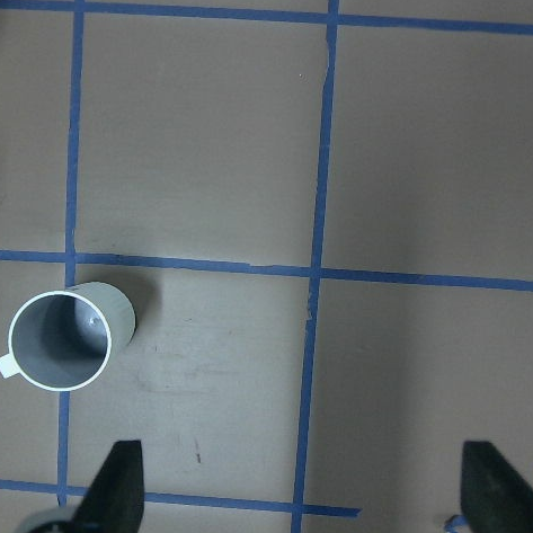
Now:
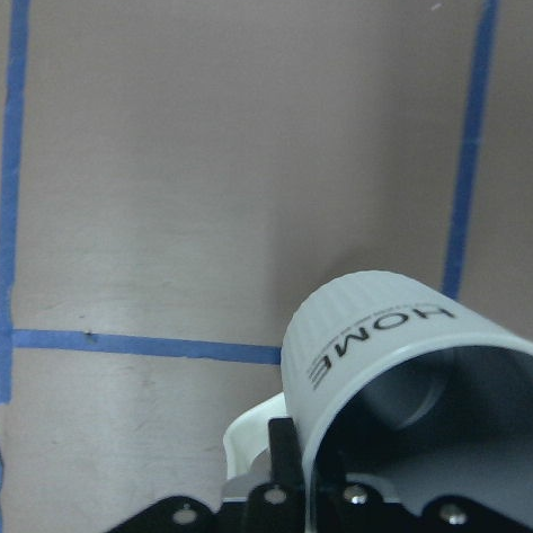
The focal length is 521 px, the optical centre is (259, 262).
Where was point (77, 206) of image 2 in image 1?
[111, 182]
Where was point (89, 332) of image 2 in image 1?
[118, 254]
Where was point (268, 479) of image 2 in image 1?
on the gripper
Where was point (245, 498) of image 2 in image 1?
on the gripper
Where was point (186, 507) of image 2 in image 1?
on the gripper
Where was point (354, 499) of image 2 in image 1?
on the gripper
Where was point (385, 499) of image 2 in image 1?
on the gripper
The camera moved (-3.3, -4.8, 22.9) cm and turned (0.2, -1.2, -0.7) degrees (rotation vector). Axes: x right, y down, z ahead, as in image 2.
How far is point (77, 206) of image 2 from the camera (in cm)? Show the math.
Same point in image 1: (111, 182)
Lens distortion: small
With the camera's turn undone = (111, 182) rotated by (-0.2, 1.2, 0.7) degrees = (124, 183)
Parallax in x = 124 - 77 = 47 px
Pixels from centre = 124 - 259 = -135 px
Depth = (focal length * move right - pixels from centre * move ahead) / parallax = (521 * (-3.3) - (-135) * 22.9) / 47 = (-1719.3 - (-3091.5)) / 47 = 1372.2 / 47 = 29.2 cm
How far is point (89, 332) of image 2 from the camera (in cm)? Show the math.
Same point in image 1: (118, 254)
Lens distortion: small
With the camera's turn undone = (118, 254) rotated by (-0.2, 1.2, 0.7) degrees = (130, 254)
Parallax in y = 254 - 332 = -78 px
Pixels from centre = 254 - 262 = -8 px
Depth = (focal length * move down - pixels from centre * move ahead) / parallax = (521 * (-4.8) - (-8) * 22.9) / (-78) = (-2500.8 - (-183.2)) / (-78) = -2317.6 / (-78) = 29.7 cm
